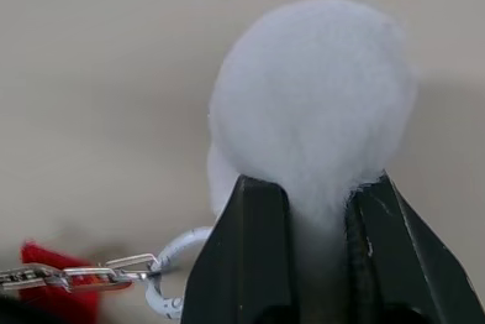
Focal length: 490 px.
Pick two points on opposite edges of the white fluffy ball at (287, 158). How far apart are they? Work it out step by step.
True size ≈ 3.0 cm
Opposite edges: (210, 134), (367, 183)
Apparent size = √((367 − 210)² + (183 − 134)²) = 164 px
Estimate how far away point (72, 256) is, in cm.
14.3
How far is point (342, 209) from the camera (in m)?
0.075
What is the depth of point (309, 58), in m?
0.084
